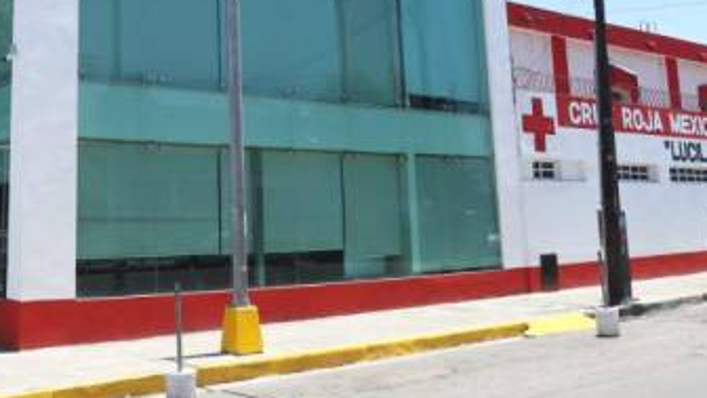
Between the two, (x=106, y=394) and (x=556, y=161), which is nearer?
(x=106, y=394)

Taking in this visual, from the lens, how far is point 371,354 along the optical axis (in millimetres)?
10862

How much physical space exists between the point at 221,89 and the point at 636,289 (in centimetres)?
1107

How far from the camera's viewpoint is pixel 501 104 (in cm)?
1797

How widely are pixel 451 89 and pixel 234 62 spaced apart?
7.57 meters

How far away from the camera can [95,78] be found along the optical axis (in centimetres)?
1111

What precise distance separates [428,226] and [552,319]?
2.96 meters

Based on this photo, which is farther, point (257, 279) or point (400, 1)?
point (400, 1)

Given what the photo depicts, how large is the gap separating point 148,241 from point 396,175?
218 inches

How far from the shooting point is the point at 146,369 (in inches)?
351

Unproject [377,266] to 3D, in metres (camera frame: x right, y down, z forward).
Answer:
(0.35, 1.19, 15.01)

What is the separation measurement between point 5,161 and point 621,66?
20.2 m

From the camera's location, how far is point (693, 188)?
2416 cm

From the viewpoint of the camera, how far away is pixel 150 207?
38.2ft

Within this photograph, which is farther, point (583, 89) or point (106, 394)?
point (583, 89)

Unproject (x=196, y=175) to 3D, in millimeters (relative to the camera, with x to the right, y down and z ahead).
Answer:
(-2431, -353, 12298)

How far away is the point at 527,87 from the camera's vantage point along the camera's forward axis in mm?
19548

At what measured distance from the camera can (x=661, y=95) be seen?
26.6 metres

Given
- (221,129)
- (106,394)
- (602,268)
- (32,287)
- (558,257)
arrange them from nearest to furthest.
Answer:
(106,394) < (32,287) < (221,129) < (602,268) < (558,257)

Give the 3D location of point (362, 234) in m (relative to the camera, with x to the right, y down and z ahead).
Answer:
(0.10, 0.62, 14.76)

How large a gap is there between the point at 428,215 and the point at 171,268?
19.4ft

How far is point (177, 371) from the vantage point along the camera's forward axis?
26.7 ft

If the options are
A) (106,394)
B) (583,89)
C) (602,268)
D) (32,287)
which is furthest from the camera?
(583,89)
